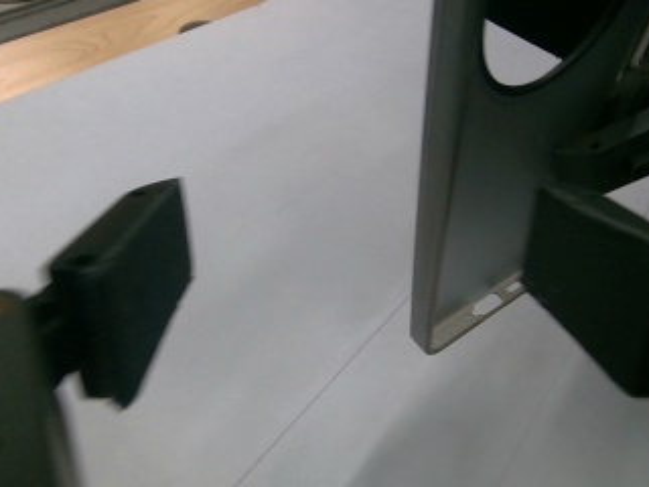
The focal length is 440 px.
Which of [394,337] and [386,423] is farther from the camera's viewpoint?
[394,337]

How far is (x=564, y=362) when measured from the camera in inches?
9.99

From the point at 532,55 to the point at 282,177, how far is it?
0.322m

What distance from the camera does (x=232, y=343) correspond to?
0.232 m

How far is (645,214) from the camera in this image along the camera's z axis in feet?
1.103

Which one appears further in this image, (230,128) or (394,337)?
(230,128)

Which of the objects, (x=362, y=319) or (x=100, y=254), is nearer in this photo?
(x=100, y=254)

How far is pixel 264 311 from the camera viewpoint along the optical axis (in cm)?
24.5

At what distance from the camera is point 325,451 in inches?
8.19

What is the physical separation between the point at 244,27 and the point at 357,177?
206mm

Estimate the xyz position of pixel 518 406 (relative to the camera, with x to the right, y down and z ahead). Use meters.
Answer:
(0.104, 0.088, 0.234)

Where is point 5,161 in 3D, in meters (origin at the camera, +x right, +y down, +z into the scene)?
(-0.204, -0.052, 0.280)

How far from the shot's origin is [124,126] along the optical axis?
12.31 inches

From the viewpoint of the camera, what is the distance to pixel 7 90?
13.67 inches

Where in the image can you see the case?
[467,203]

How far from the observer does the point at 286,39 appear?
407 mm

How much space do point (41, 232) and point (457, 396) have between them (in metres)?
0.252

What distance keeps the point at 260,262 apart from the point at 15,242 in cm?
13.8
